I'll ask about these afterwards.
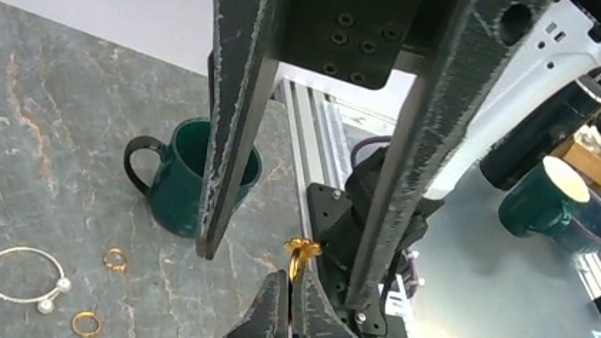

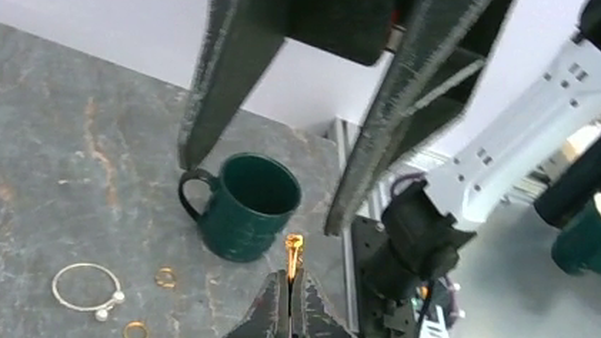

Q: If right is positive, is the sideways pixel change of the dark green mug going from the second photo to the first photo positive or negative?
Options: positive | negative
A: positive
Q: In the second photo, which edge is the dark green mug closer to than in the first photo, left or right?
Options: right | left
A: left
